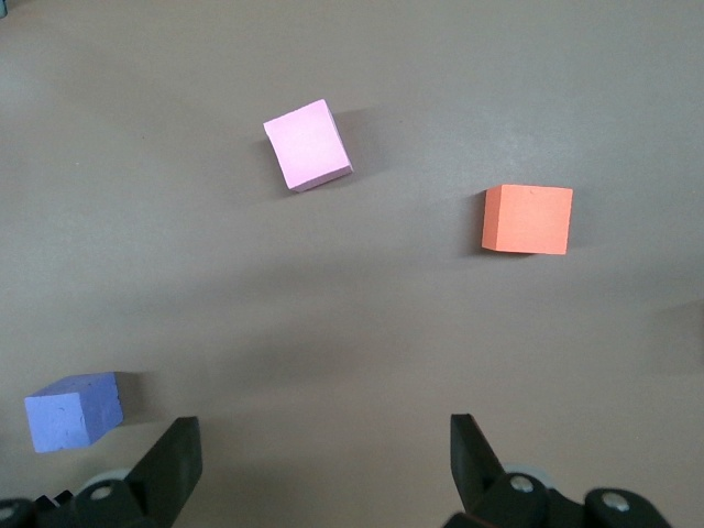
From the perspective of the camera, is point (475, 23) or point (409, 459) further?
point (409, 459)

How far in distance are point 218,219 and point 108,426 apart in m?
0.25

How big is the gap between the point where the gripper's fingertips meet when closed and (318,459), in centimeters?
34.6

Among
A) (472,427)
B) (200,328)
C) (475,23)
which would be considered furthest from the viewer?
(200,328)

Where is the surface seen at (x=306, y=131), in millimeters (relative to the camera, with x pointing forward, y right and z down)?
(377, -43, -119)

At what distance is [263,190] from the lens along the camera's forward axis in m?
0.45

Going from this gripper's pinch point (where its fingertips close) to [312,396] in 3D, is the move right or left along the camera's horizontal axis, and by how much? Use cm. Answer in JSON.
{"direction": "left", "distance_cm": 3.5}

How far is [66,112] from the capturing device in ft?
1.48

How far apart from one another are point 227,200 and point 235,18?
0.606ft

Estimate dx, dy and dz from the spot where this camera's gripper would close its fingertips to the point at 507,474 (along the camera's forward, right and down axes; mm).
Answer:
(-56, 50, -7)

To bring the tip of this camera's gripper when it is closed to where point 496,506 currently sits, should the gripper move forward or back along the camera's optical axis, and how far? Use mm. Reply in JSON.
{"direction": "back", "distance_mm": 68}

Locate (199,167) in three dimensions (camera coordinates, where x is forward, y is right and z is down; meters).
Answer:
(0.447, -0.163, -0.103)

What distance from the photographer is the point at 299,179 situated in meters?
0.38

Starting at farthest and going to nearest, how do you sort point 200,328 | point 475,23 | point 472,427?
point 200,328 > point 475,23 > point 472,427

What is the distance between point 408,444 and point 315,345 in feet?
0.49

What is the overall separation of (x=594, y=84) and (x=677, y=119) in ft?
0.29

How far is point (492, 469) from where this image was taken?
0.12 m

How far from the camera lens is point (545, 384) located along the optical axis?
1.467ft

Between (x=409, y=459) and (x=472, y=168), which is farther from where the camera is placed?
(x=409, y=459)

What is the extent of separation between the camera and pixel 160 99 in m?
0.44

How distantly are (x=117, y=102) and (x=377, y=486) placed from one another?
0.50 m

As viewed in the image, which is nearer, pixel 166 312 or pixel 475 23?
pixel 475 23

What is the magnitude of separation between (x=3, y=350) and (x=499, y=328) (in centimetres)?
55.6

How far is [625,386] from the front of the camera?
44.2 cm

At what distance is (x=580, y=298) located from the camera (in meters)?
0.44

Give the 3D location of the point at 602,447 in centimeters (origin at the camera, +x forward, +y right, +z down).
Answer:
(45.0, 26.4, 19.4)

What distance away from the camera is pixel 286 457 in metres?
0.47
